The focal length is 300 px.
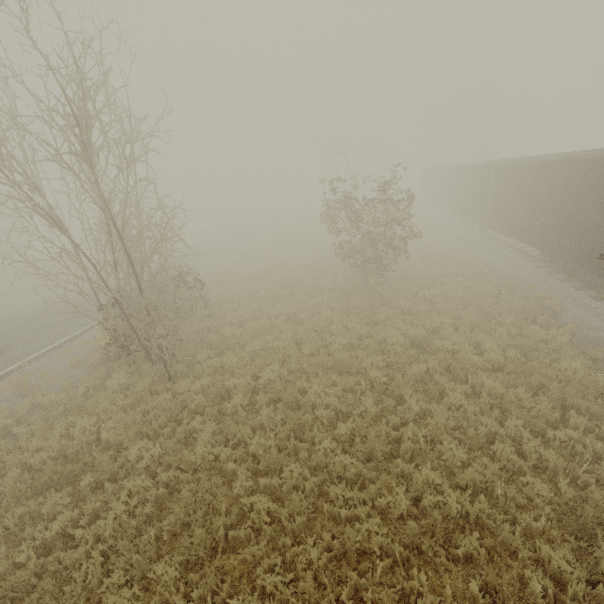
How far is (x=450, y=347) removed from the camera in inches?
372

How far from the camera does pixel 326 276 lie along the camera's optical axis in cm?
1700

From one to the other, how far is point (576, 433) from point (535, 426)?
692 millimetres

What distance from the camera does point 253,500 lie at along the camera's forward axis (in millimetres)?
5320

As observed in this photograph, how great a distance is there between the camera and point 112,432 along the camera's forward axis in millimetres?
7387

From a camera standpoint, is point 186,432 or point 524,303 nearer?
point 186,432

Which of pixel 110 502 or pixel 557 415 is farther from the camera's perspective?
pixel 557 415

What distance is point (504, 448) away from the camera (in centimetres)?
598

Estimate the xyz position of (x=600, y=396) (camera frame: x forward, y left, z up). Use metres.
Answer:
(7.48, -7.39, -2.35)

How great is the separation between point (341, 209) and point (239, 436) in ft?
38.8

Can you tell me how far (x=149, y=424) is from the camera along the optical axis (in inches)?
313

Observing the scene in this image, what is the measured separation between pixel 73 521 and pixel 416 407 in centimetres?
734

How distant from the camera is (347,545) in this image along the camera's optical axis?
4.75m

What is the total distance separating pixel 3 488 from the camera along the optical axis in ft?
19.7

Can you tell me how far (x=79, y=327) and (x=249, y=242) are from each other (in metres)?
19.5

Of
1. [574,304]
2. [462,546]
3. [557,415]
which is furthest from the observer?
[574,304]

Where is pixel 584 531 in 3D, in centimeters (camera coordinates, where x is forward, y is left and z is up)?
(474, -444, -361)

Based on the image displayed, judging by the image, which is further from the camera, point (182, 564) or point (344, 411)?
point (344, 411)

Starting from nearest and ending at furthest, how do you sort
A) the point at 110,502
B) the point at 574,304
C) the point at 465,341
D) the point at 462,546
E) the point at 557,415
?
the point at 462,546 → the point at 110,502 → the point at 557,415 → the point at 465,341 → the point at 574,304

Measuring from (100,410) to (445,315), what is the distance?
1170 cm

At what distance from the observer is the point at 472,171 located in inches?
859

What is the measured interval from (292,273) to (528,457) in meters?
14.8
